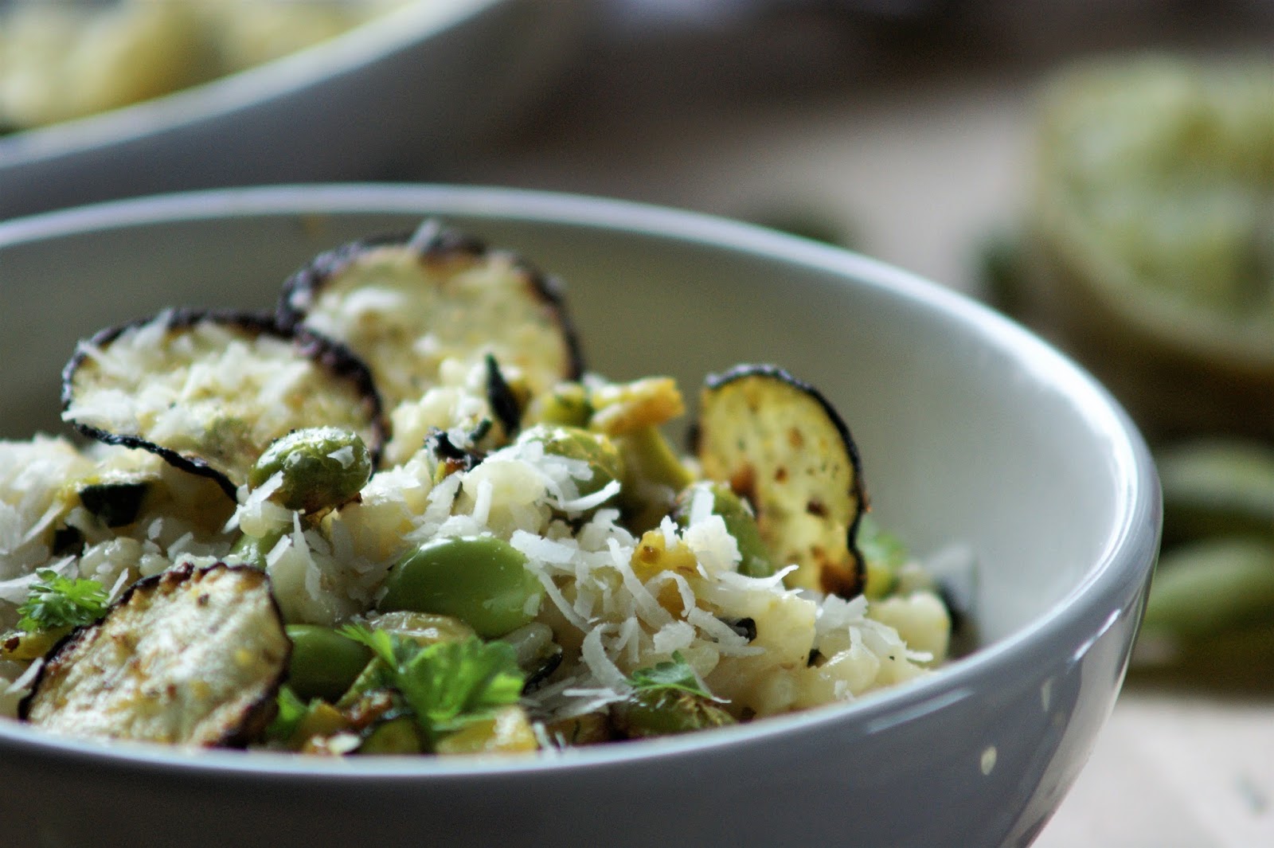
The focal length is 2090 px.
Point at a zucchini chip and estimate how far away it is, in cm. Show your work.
Location: (216, 388)
Opposite edges: (63, 386), (376, 393)
Size in the image = sqrt((376 - 63)**2 + (393 - 386)**2) = 313 px
Real size ~ 4.1 cm
Distance = focal length * real size / size in the image = 2090 * 4.1 / 313 = 27.4 cm
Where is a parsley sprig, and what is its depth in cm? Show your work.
Location: (446, 678)
Opposite edges: (341, 631), (519, 697)
Size in the image = sqrt((519 - 341)**2 + (697 - 631)**2) = 190 px
Real size ~ 2.0 cm
Distance = focal length * real size / size in the image = 2090 * 2.0 / 190 = 22.0 cm
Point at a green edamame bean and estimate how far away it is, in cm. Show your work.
Location: (467, 584)
Opposite edges: (388, 574), (543, 592)
Size in the image = sqrt((543 - 388)**2 + (592 - 574)**2) = 156 px
Real size ~ 1.8 cm
Distance = focal length * real size / size in the image = 2090 * 1.8 / 156 = 24.1 cm
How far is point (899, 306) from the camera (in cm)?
30.3
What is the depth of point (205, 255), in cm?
31.5
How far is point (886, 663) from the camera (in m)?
0.250
